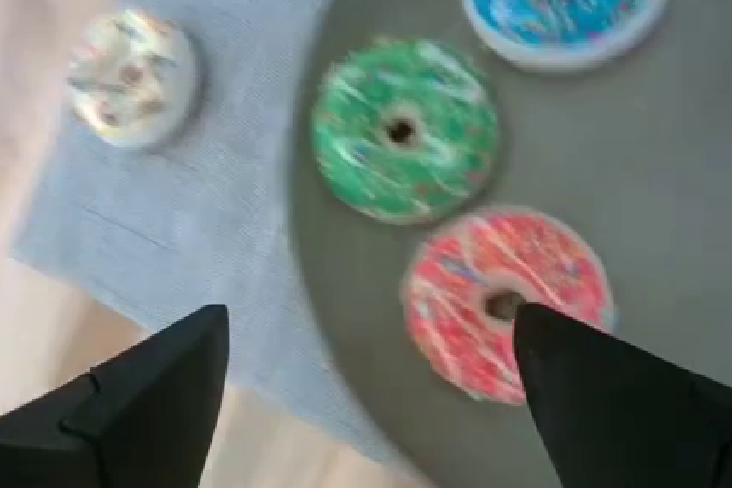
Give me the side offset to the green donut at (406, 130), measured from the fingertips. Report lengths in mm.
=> Probably 11 mm to the right.
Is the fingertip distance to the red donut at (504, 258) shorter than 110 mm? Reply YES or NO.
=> YES
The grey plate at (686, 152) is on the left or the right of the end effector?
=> Going by the photo, right.
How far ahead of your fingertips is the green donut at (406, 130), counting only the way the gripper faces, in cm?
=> I'd say 5.0 cm.
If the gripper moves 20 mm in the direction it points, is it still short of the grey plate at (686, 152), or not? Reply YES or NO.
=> YES
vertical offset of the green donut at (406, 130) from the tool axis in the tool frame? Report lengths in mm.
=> Move 32 mm up.
